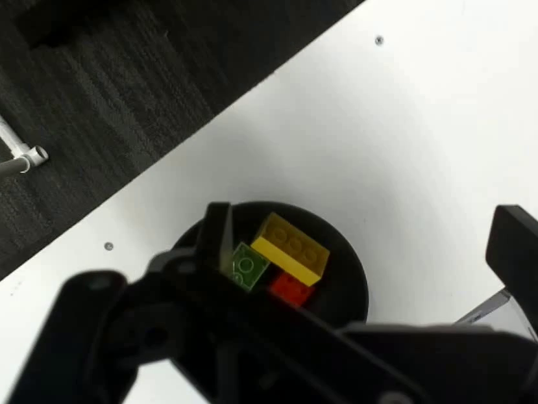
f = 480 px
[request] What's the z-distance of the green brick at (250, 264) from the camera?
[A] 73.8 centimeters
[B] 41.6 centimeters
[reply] B
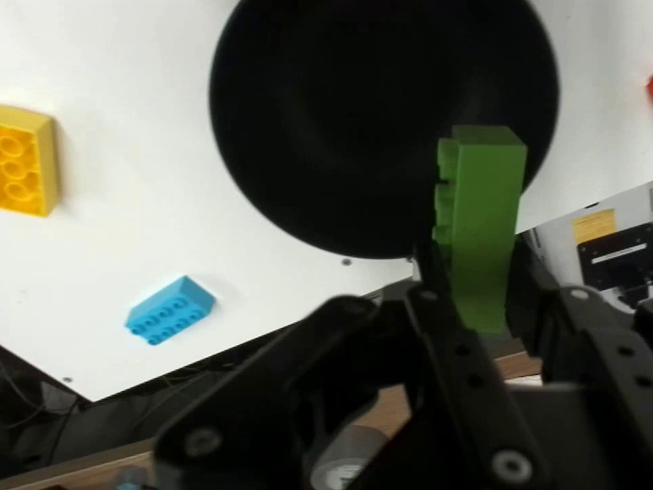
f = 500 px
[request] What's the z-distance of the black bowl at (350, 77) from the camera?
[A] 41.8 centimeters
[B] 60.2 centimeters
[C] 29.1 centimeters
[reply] C
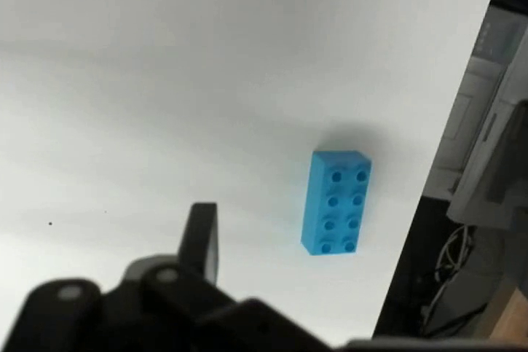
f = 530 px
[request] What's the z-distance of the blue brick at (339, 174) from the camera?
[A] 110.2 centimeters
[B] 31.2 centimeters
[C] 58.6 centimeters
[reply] B
